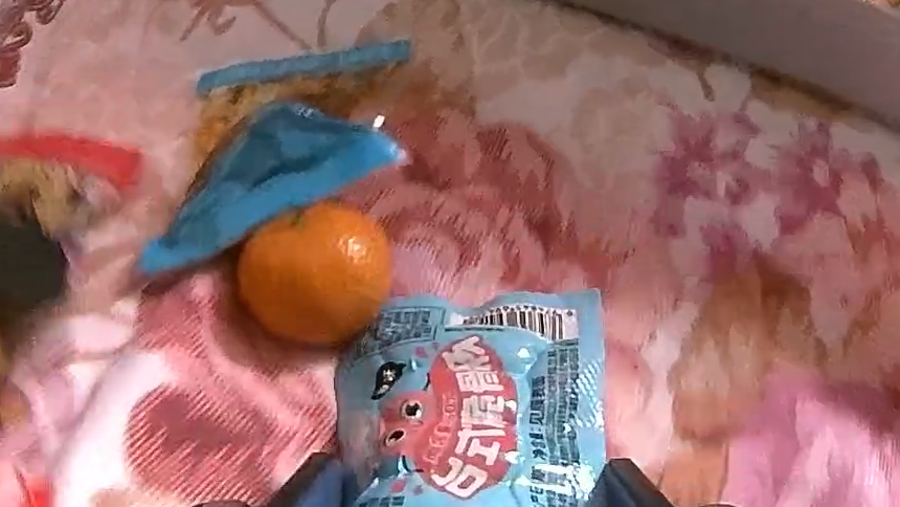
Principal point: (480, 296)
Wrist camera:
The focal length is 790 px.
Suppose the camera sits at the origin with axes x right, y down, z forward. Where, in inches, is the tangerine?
(-1.4, -0.2, 7.0)
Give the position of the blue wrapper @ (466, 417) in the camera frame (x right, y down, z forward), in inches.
(0.0, 0.9, 5.6)
